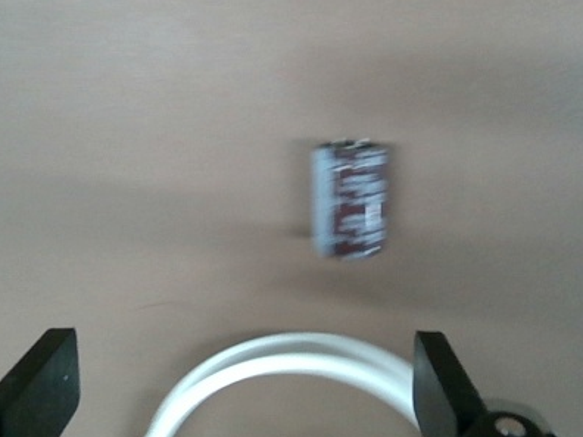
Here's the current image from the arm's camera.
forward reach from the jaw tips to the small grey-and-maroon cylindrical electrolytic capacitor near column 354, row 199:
7.4 centimetres.
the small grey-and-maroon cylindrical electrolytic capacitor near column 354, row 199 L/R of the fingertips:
Right.
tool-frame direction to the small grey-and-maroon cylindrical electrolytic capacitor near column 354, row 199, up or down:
Up.
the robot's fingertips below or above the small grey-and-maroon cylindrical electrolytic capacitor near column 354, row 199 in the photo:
Below.
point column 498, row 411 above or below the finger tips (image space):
Below.
